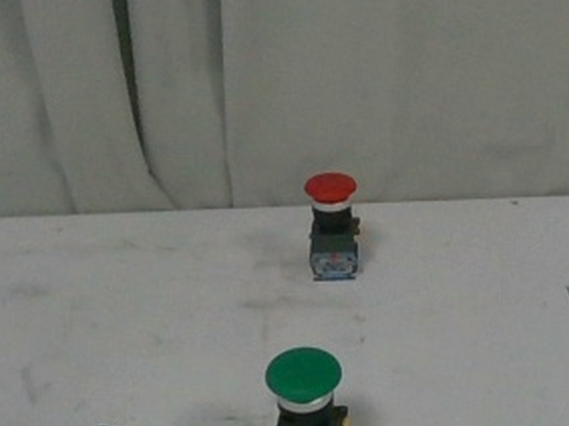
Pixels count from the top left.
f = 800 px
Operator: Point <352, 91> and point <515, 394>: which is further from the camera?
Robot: Point <352, 91>.
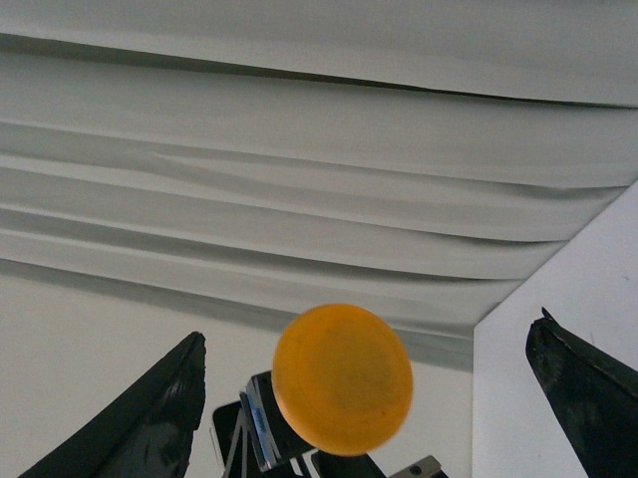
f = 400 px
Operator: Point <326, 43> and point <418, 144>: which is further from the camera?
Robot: Point <418, 144>.
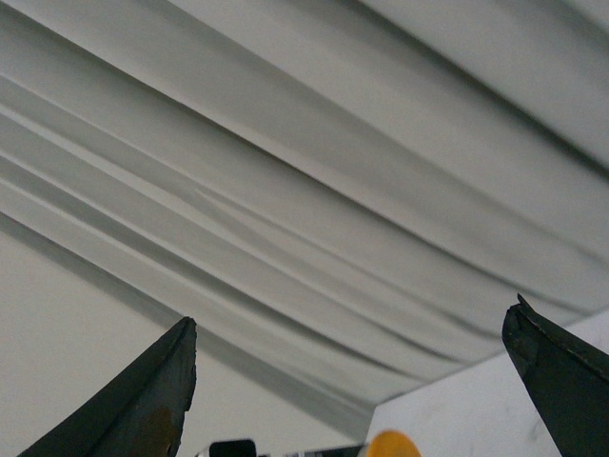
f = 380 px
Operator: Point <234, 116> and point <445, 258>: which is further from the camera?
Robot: Point <445, 258>.
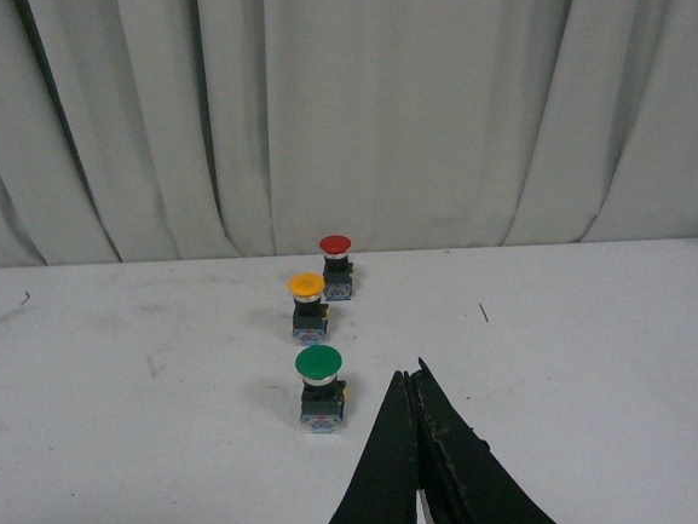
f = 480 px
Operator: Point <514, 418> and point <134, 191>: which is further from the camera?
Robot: Point <134, 191>.
